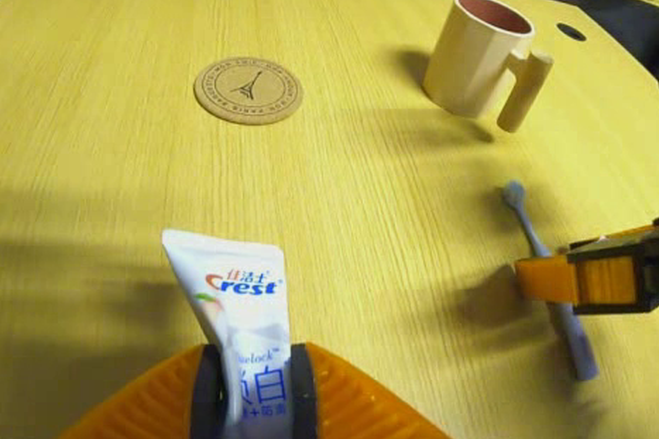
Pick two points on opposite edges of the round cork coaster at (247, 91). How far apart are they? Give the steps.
Actual size ≈ 9.4 cm
Edge pixels: (194, 91), (302, 91)
Apparent size = 302 − 194 = 108 px
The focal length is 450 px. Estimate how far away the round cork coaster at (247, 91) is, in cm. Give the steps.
Distance from the camera = focal length × actual size / apparent size = 450 × 9.4 / 108 = 39.2 cm
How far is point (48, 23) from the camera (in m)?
0.43
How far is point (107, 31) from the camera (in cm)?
42.7
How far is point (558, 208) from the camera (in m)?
0.32
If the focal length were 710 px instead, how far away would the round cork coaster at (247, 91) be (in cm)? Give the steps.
Distance from the camera = focal length × actual size / apparent size = 710 × 9.4 / 108 = 61.8 cm
